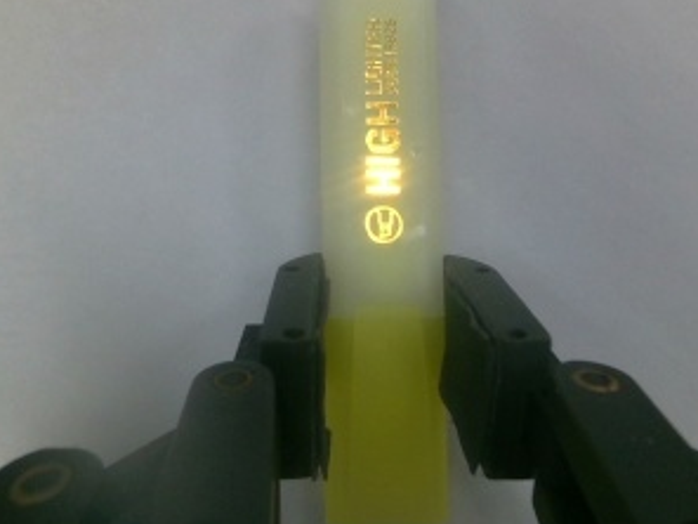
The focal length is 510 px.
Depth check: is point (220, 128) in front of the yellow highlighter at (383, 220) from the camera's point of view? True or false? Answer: false
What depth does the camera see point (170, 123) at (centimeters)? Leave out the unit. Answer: 11.9
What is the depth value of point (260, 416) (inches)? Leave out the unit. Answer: 2.4
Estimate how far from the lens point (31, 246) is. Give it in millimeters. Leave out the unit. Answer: 111
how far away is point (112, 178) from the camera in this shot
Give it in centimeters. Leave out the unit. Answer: 11.6
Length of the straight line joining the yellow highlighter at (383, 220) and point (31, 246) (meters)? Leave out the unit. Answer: 0.081
